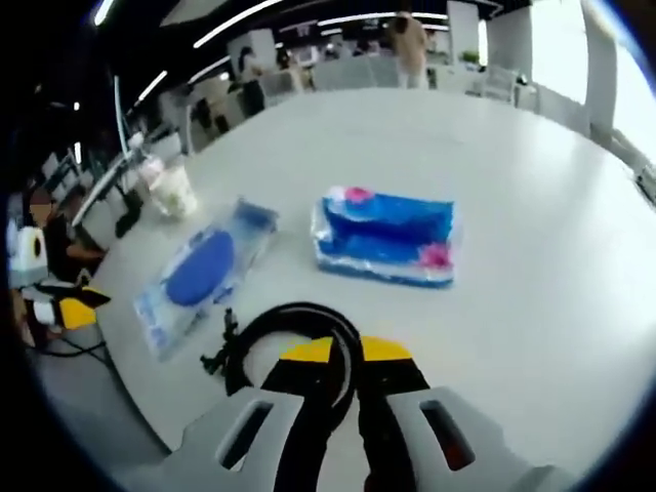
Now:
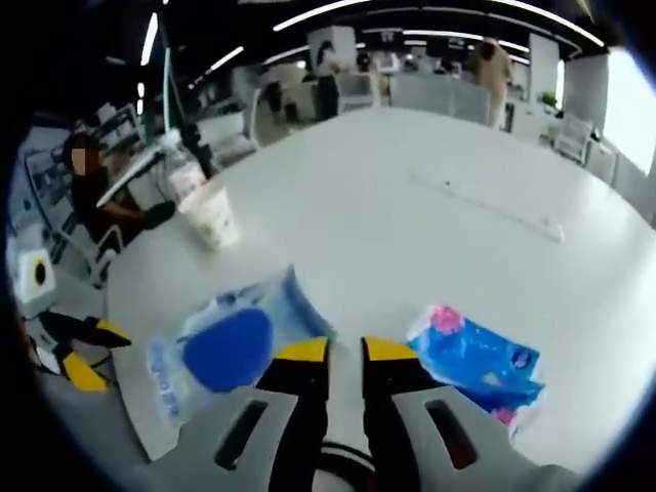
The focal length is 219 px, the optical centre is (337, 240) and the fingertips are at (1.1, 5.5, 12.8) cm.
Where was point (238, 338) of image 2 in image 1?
[208, 258]
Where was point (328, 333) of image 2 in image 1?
[274, 218]
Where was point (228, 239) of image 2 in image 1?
[190, 208]
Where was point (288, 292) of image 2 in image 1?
[242, 212]
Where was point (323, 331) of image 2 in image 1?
[268, 219]
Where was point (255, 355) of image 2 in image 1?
[223, 259]
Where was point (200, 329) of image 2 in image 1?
[177, 266]
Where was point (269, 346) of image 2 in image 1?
[231, 252]
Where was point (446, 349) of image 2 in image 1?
[363, 210]
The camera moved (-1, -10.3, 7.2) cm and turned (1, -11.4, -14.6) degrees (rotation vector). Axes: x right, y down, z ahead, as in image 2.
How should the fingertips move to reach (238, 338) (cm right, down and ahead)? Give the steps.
Same point in image 1: (208, 258)
Lens distortion: too large to triangulate
Depth by eye ~ 17.5 cm
Right of the camera ~ -9.3 cm
Down from the camera ~ 9.2 cm
From the fingertips = (right, down, depth) - fingertips = (-9.3, 9.2, 17.5) - (1.1, 5.5, 12.8) = (-10.4, 3.7, 4.7) cm
Between the fingers? no
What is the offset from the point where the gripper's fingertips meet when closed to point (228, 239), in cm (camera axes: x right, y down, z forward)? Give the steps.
Same point in image 1: (190, 208)
Lens distortion: too large to triangulate
Depth by eye ~ 27.4 cm
Right of the camera ~ -15.1 cm
Down from the camera ~ -0.2 cm
From the fingertips = (right, down, depth) - fingertips = (-15.1, -0.2, 27.4) - (1.1, 5.5, 12.8) = (-16.2, -5.7, 14.6) cm
Between the fingers? no
